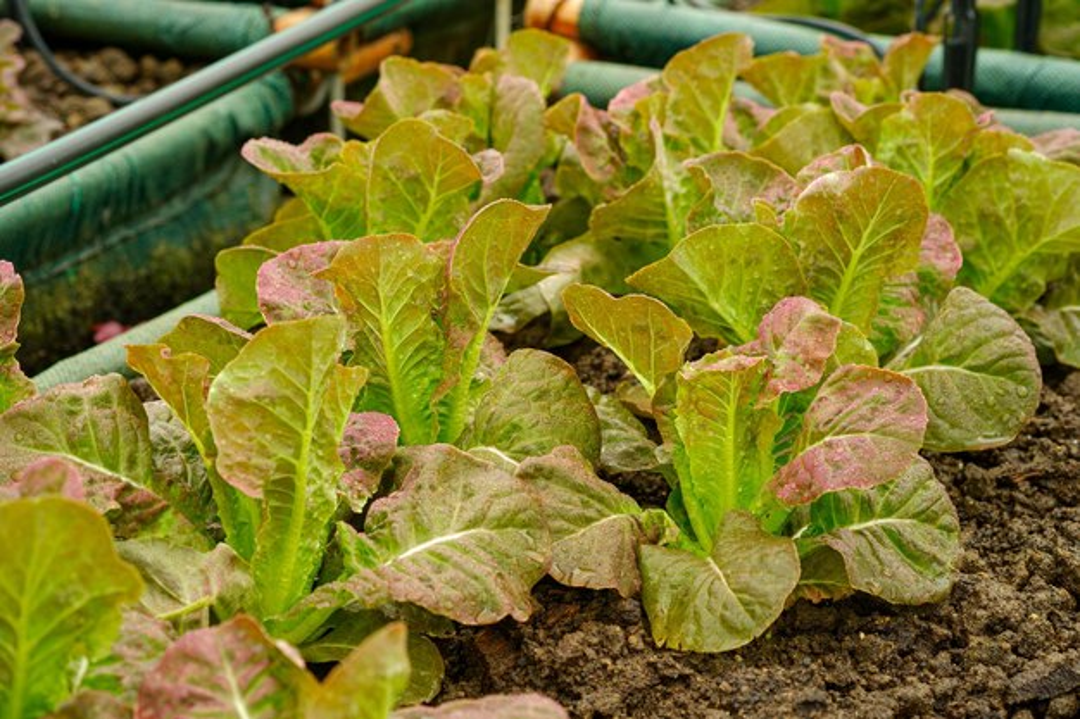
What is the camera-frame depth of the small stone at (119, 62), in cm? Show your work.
Opposite edges: (102, 65), (137, 65)
Actual size across the view ≈ 3.5 cm
Apparent size = 137 - 102 = 35 px
Focal length ≈ 2790 px
Distance from the camera = focal length × actual size / apparent size = 2790 × 3.5 / 35 = 279.0 cm
